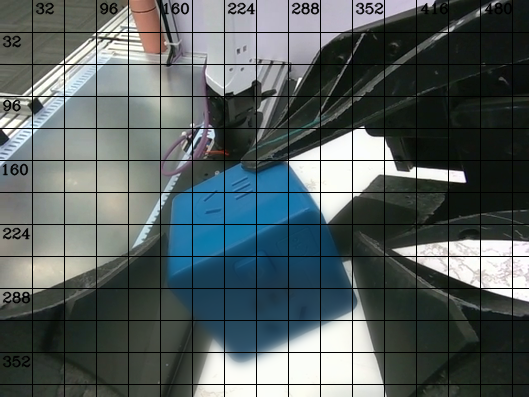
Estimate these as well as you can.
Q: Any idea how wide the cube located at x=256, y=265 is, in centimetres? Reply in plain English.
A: To fit around the cube located at x=256, y=265, the fingers should spread 5.9 cm.
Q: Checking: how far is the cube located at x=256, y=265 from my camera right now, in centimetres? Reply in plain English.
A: The scene depth at the cube located at x=256, y=265 is 11.1 cm.
